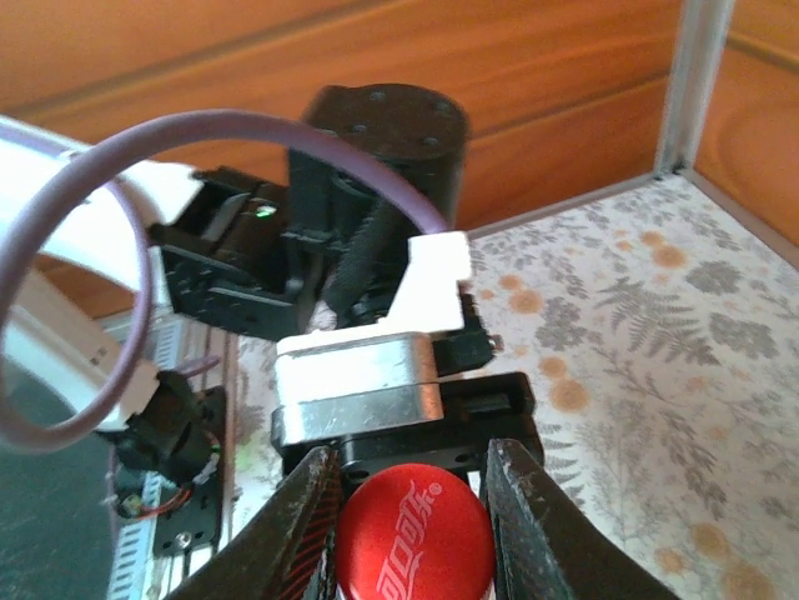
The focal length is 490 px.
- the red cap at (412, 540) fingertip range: 27 mm
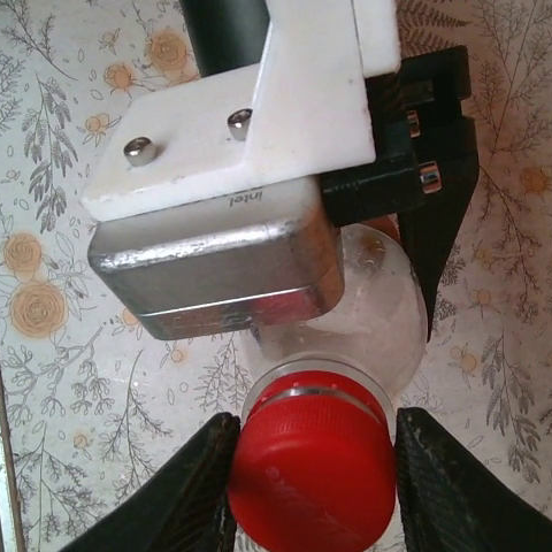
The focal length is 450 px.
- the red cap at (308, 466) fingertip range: 19 mm
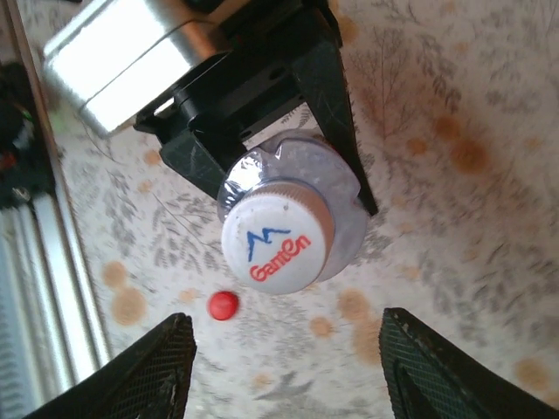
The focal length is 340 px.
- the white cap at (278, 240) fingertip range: 25 mm
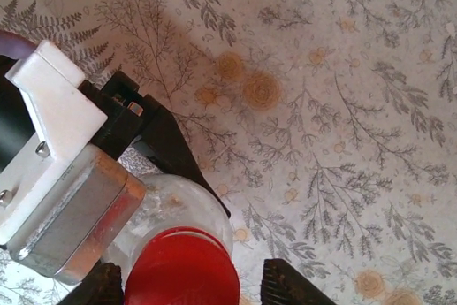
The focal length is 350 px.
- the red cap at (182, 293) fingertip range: 10 mm
